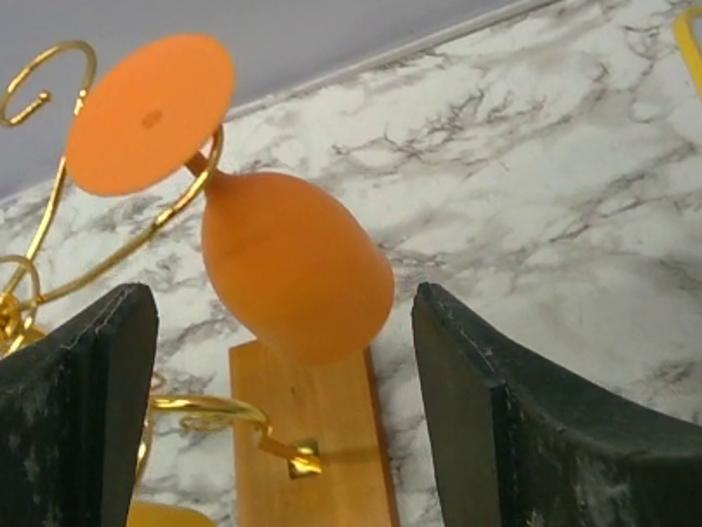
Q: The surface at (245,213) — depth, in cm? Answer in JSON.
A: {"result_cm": 28.9}
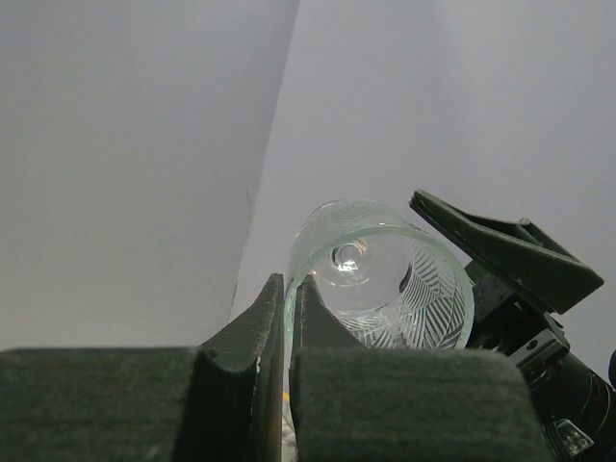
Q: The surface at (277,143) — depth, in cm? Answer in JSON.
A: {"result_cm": 76.2}
